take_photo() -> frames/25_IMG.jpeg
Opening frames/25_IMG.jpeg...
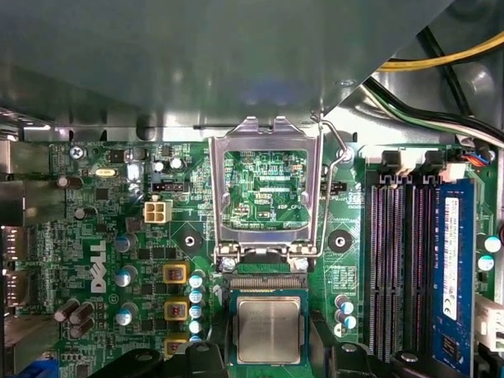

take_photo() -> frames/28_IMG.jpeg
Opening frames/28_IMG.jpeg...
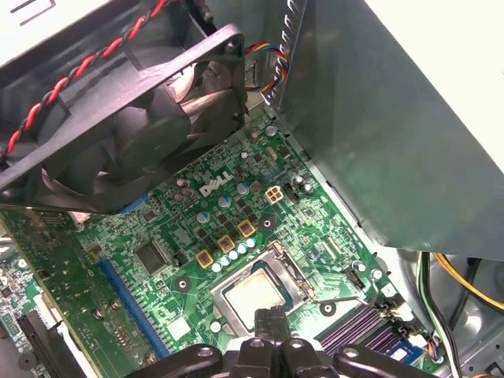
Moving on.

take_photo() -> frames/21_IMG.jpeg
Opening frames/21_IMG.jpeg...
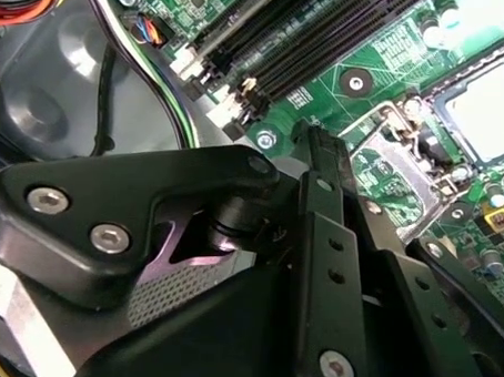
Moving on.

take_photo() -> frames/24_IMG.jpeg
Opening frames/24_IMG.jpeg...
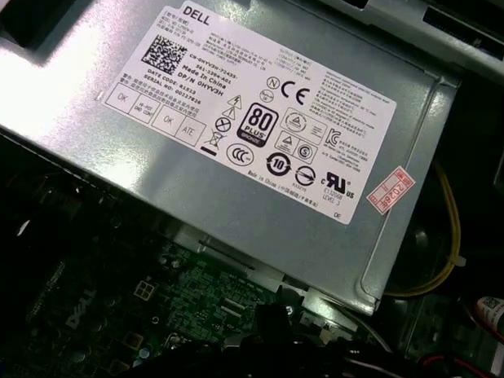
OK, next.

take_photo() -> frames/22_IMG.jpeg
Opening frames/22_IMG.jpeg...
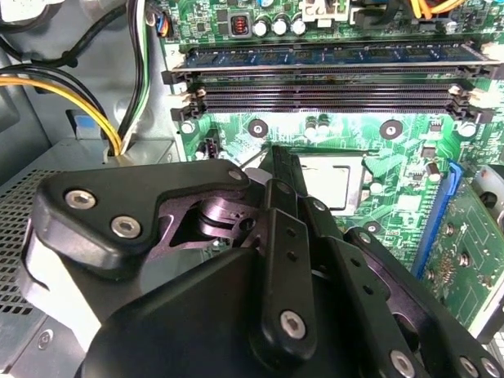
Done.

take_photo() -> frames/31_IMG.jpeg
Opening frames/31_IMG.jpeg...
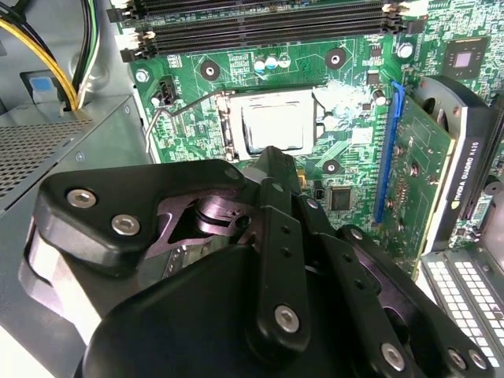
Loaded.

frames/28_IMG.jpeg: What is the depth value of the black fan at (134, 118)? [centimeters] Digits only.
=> 12.0
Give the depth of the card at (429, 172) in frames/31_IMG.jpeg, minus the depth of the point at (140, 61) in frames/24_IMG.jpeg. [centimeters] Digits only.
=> 5.8
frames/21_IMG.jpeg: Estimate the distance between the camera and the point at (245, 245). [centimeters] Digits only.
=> 11.2
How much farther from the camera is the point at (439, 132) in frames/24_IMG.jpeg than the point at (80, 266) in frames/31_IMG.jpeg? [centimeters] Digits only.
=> 3.1
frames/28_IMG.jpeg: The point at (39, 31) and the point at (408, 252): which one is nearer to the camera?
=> point at (39, 31)
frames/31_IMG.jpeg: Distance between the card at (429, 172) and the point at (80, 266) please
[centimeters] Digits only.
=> 15.3
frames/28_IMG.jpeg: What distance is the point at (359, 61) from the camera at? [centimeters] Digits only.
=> 12.2
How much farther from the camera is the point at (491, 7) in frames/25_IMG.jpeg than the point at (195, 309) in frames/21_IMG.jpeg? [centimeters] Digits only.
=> 10.0
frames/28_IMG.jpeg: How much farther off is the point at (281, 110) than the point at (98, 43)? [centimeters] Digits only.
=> 14.2
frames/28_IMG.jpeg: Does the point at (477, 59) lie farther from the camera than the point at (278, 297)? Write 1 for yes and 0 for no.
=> 0
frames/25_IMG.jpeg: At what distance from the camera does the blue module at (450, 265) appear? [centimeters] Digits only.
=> 14.3
